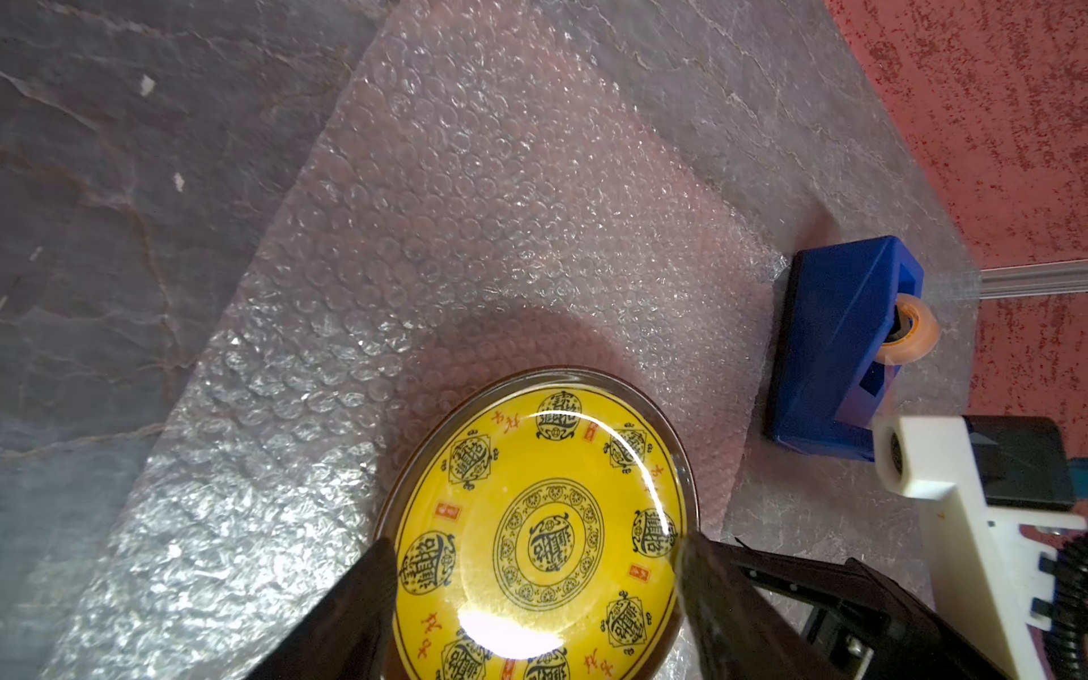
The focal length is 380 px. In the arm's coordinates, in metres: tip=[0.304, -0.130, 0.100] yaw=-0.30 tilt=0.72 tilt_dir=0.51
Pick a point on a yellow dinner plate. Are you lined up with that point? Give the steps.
Yellow dinner plate: at (538, 511)
Spot straight below the gripper: (453, 474)
Error right in the image ≈ 0.041 m
Error up in the image ≈ -0.023 m
Image right, in the arm's axes = (cos(yaw), sin(yaw)) = (cos(-0.30), sin(-0.30)) = (0.955, -0.296)
Image up, in the arm's axes = (-sin(yaw), cos(yaw)) = (0.296, 0.955)
Move = error right · image right + error up · image up = 0.041 · (0.955, -0.296) + (-0.023) · (0.296, 0.955) = (0.032, -0.034) m
Goal = tip + move = (0.304, -0.130) + (0.032, -0.034) = (0.336, -0.164) m
Length of the move = √(0.032² + (-0.034)²) = 0.047 m
Lined up (within 0.02 m)? 0.047 ≥ 0.02, so no
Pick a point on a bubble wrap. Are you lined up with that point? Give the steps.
Bubble wrap: at (496, 234)
Spot straight below the gripper: (453, 474)
Error right in the image ≈ 0.028 m
Error up in the image ≈ 0.100 m
Image right, in the arm's axes = (cos(yaw), sin(yaw)) = (cos(-0.30), sin(-0.30)) = (0.955, -0.296)
Image up, in the arm's axes = (-sin(yaw), cos(yaw)) = (0.296, 0.955)
Move = error right · image right + error up · image up = 0.028 · (0.955, -0.296) + 0.100 · (0.296, 0.955) = (0.056, 0.087) m
Goal = tip + move = (0.304, -0.130) + (0.056, 0.087) = (0.360, -0.043) m
Length of the move = √(0.056² + 0.087²) = 0.103 m
Lined up (within 0.02 m)? 0.103 ≥ 0.02, so no
